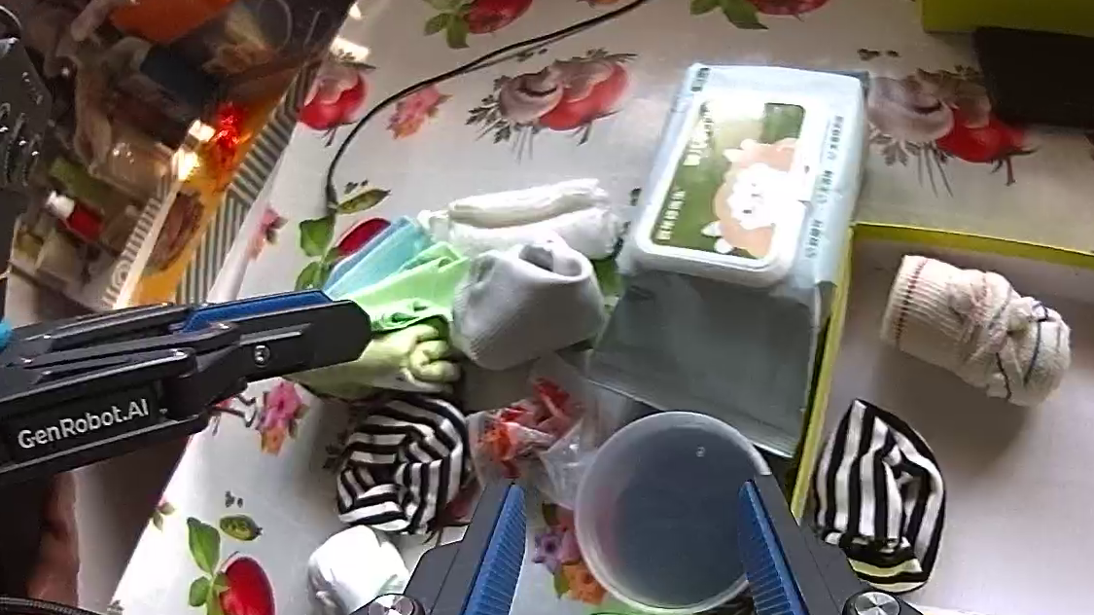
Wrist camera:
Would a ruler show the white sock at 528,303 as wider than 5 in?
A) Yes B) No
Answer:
B
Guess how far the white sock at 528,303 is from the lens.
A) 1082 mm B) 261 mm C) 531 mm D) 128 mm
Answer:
B
